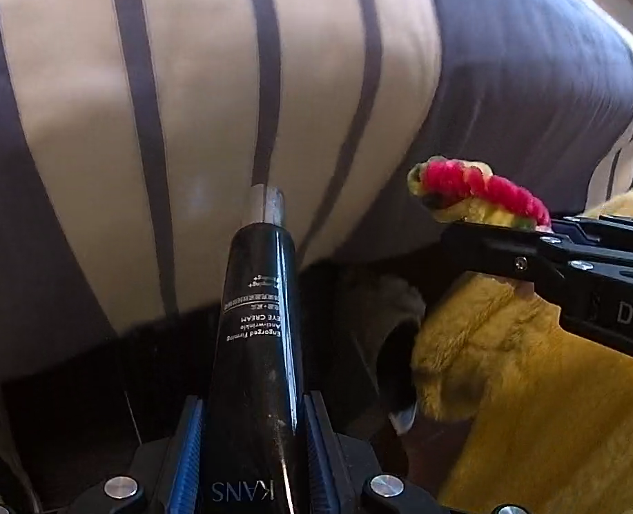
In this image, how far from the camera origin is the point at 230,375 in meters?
0.11

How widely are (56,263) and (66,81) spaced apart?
10.1 centimetres

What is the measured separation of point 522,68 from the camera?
0.25 m

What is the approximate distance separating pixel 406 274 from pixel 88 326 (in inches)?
18.62

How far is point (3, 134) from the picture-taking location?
0.401 ft

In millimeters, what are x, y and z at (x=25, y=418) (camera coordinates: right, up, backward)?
(-339, -186, -388)

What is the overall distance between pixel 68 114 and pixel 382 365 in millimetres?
517

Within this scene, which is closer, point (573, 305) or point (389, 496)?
point (389, 496)

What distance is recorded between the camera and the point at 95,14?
0.403ft

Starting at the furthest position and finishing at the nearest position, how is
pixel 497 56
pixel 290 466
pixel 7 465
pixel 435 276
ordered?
pixel 435 276 → pixel 7 465 → pixel 497 56 → pixel 290 466

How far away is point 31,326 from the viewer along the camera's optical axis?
219 millimetres

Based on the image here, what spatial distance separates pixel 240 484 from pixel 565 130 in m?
0.37

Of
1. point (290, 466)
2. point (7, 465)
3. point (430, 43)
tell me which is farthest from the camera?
point (7, 465)

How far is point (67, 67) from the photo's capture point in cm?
12.6

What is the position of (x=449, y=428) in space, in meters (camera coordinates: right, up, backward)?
(0.216, -0.259, -0.605)

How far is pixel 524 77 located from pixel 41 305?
1.135 ft

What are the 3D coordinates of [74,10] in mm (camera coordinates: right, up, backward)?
(-83, 94, -118)

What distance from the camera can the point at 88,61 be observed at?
0.424 ft

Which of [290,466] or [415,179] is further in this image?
[415,179]

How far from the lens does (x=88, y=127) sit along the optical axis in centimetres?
14.2

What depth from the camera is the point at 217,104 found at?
0.554 feet

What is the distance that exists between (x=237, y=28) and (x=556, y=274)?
5.76 inches

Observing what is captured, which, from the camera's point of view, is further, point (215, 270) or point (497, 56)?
point (215, 270)
